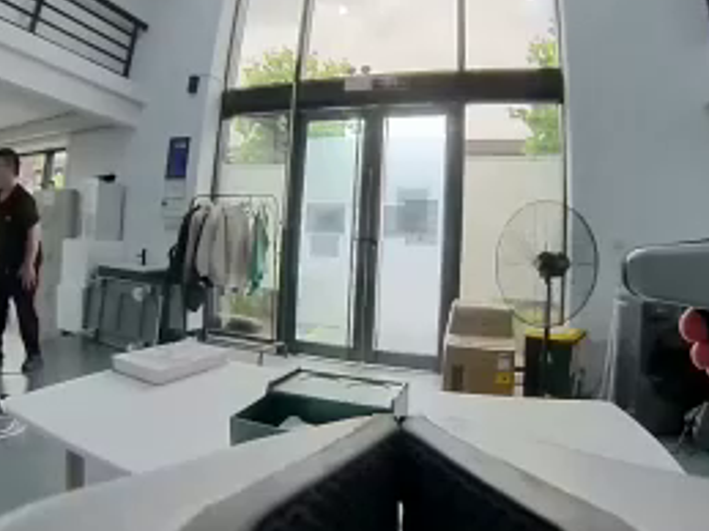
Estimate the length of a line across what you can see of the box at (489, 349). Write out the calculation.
Physical span ≈ 49.2 cm
Edges: (444, 346), (515, 351)
Span in pixels = √((515 - 444)² + (351 - 346)²) = 71 px
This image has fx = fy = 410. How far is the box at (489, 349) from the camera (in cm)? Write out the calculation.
Depth = focal length × physical span / span in pixels = 410 × 49.2 / 71 = 284.1 cm
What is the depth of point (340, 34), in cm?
424.6
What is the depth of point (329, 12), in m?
4.321
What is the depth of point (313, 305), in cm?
401.9
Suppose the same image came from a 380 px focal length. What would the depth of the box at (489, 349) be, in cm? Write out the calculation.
Depth = focal length × physical span / span in pixels = 380 × 49.2 / 71 = 263.3 cm
